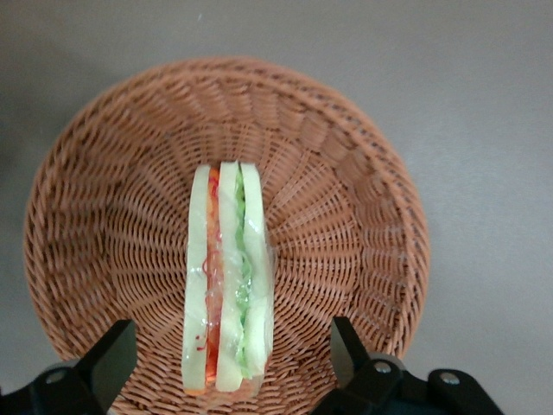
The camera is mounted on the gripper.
### How wide should I open the fingers to get around the sandwich at [229, 281] (mm)?
53 millimetres

### Which of the two, the basket at [104, 216] or the sandwich at [229, 281], is further from the camera?
The basket

### How long is the sandwich at [229, 281] please (mm)?
149 millimetres

